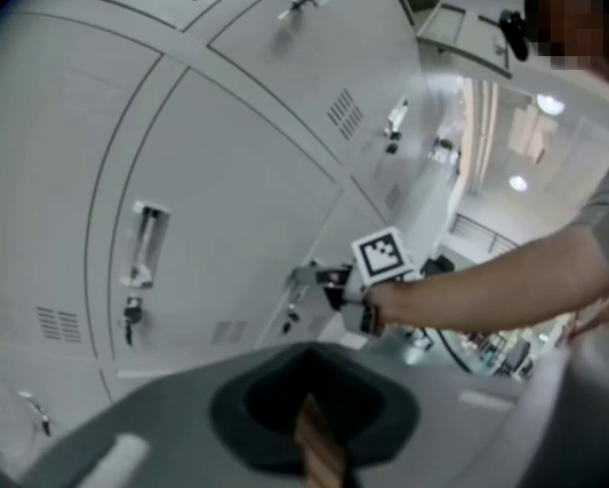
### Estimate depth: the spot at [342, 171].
The z-distance from the camera to the spot at [342, 171] is 301 mm.

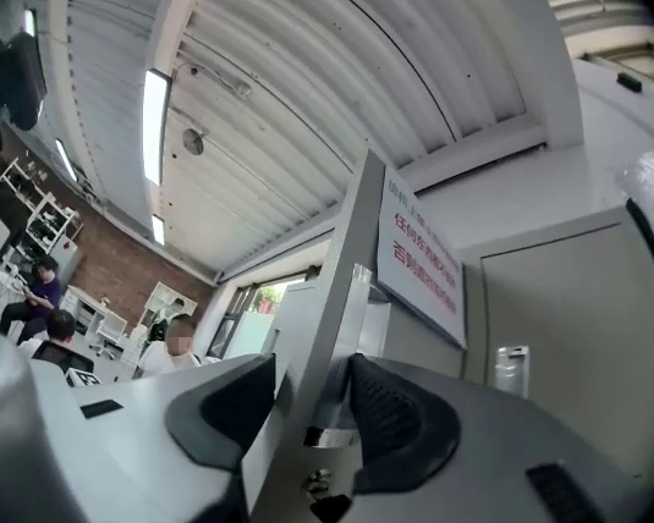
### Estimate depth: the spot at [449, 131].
The z-distance from the camera to the spot at [449, 131] is 922 mm.

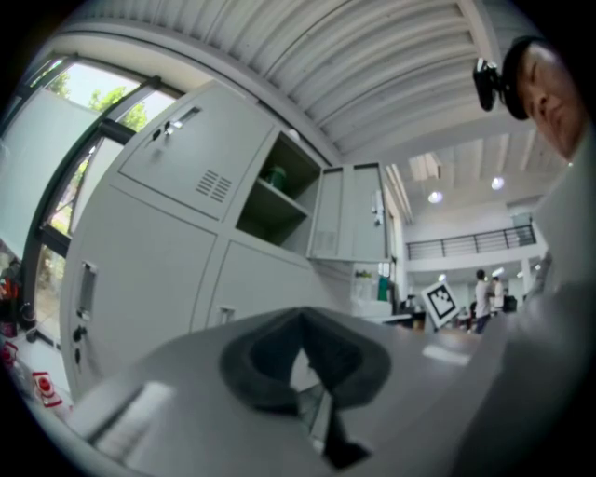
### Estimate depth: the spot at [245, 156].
The z-distance from the camera to the spot at [245, 156] is 346 mm.

